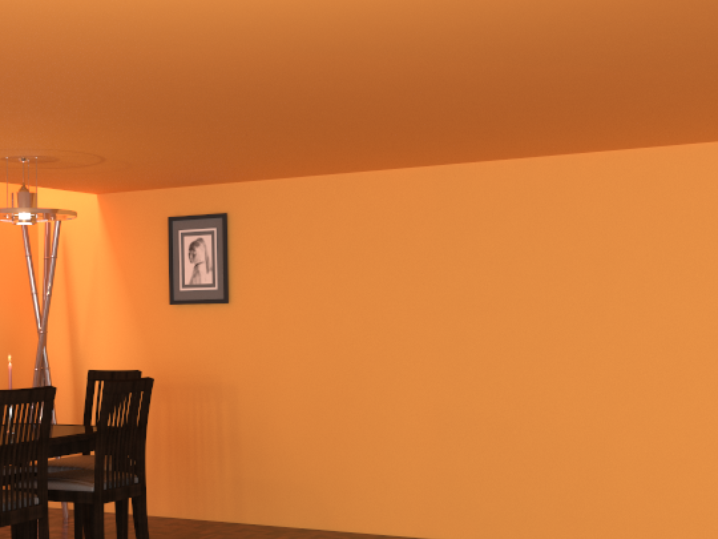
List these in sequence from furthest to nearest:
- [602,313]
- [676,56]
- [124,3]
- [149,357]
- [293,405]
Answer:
1. [149,357]
2. [293,405]
3. [602,313]
4. [676,56]
5. [124,3]

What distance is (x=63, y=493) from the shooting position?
4.54 m

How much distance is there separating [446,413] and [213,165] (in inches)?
60.6

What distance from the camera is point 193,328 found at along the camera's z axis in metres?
6.04

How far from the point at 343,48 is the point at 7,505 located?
2.07 meters

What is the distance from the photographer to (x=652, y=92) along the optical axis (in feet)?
12.3

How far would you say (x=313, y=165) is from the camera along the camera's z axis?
5.35 m

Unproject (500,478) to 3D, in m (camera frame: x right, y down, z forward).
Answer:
(0.63, 0.93, 5.26)

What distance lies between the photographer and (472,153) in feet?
16.6

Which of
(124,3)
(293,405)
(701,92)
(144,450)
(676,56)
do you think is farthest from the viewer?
(293,405)

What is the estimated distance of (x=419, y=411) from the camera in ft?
17.9

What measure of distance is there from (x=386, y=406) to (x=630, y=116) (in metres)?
1.96

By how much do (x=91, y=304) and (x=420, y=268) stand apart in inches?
77.3

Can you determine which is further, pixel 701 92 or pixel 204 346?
pixel 204 346

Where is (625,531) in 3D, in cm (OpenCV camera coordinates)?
(113, 111, 500)

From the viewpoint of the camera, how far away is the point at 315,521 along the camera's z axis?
18.6ft

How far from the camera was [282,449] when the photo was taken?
5.78m

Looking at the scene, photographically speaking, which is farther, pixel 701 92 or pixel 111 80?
pixel 701 92

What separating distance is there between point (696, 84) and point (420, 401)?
7.47ft

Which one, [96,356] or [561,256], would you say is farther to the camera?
[96,356]

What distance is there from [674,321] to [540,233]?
69cm

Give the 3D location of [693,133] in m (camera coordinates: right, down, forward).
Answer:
(1.30, -0.53, 4.65)

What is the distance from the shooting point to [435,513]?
17.7ft
